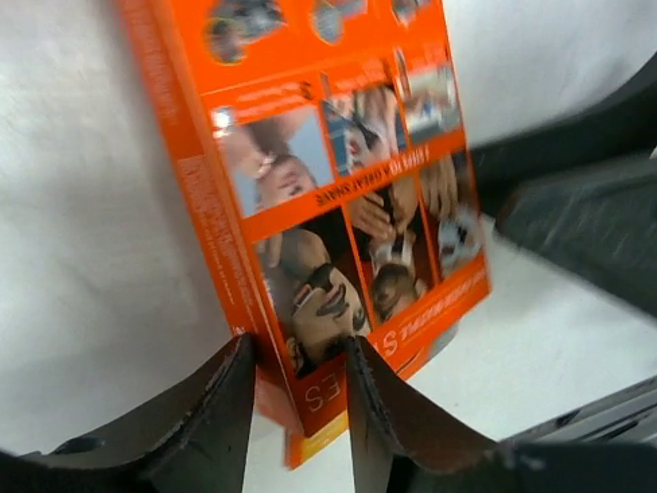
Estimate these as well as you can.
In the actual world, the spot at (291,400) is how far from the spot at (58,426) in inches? Straight line: 3.0 inches.
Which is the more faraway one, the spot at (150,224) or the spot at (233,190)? The spot at (150,224), by depth.
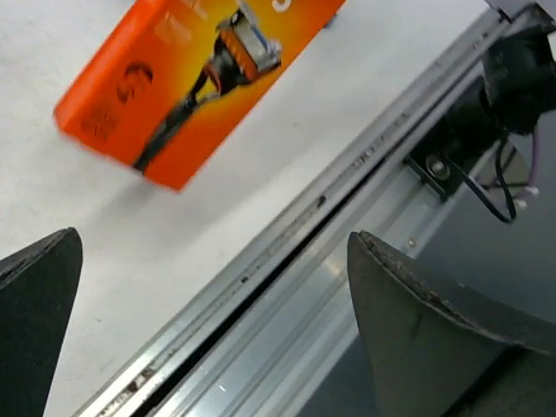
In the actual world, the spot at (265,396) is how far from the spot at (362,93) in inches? Straight line: 14.1 inches.
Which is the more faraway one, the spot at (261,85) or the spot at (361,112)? The spot at (361,112), by depth.
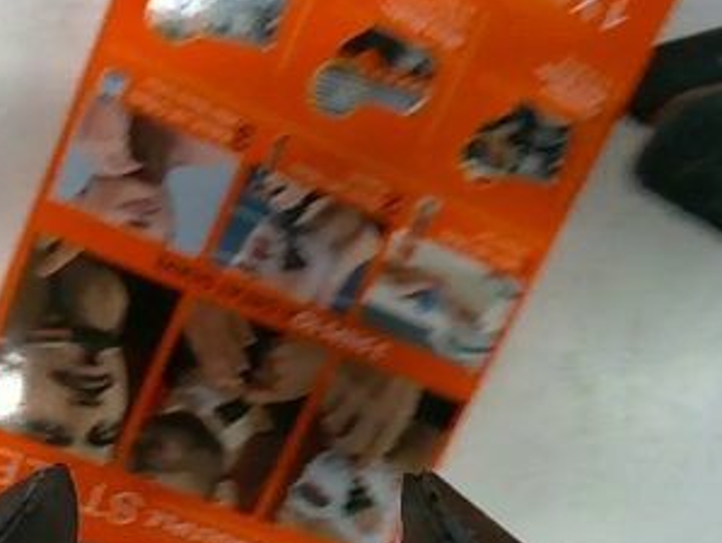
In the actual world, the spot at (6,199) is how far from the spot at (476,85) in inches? Straight line: 3.8 inches.
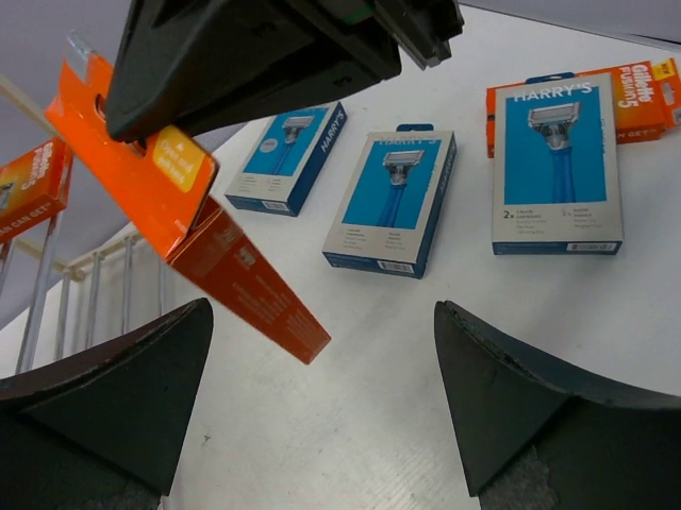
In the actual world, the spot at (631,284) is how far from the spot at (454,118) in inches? Straight line: 11.8 inches.
